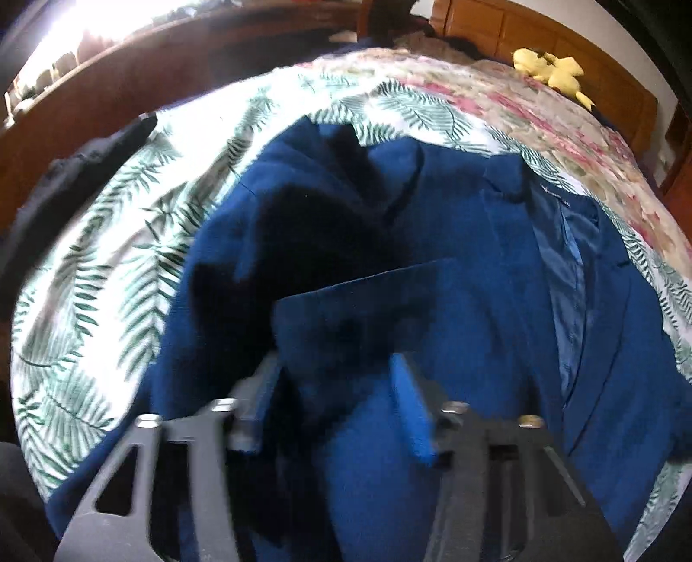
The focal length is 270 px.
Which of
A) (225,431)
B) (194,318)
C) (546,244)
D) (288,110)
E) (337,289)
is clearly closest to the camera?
(225,431)

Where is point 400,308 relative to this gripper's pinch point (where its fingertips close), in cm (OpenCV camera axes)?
(3.1, -2.6, 0.5)

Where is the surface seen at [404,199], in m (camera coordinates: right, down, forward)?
(0.050, -0.066, 0.189)

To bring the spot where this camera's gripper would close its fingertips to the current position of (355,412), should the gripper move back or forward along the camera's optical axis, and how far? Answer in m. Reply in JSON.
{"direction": "back", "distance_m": 0.020}

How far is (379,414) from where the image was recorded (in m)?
0.107

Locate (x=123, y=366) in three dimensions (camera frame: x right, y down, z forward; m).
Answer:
(-0.130, 0.048, 0.117)

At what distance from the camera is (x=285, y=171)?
0.445 feet

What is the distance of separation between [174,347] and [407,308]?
4.38 inches

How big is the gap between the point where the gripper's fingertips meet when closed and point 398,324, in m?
0.034

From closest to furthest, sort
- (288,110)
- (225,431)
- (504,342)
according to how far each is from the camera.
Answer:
(225,431), (504,342), (288,110)

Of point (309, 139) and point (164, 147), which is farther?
point (164, 147)

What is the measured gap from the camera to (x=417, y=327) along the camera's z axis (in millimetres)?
135

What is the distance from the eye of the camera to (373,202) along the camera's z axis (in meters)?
0.179

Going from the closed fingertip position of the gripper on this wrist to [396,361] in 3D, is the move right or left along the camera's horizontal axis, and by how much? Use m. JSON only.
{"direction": "right", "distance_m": 0.024}

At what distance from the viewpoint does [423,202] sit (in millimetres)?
194

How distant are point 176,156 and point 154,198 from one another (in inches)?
3.11

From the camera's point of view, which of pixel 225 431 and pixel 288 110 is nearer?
pixel 225 431

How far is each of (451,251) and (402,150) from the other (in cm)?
11.8

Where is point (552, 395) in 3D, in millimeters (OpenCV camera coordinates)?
(145, 73, 124)

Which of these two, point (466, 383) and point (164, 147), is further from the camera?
point (164, 147)

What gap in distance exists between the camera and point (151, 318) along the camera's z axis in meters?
0.137

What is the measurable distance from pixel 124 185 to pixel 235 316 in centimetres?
23.6

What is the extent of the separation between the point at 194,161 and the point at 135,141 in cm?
12.0

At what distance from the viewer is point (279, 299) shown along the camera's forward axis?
11.5 cm

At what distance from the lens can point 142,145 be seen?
0.771 feet

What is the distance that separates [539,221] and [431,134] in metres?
0.176

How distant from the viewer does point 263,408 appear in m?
0.074
